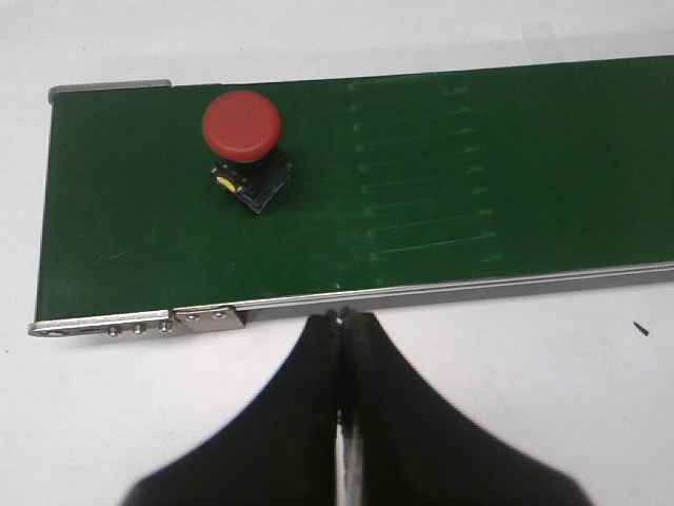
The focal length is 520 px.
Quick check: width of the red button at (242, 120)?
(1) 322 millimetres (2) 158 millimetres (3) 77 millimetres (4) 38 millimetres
(4)
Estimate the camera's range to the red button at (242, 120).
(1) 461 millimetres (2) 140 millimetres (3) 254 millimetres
(3)
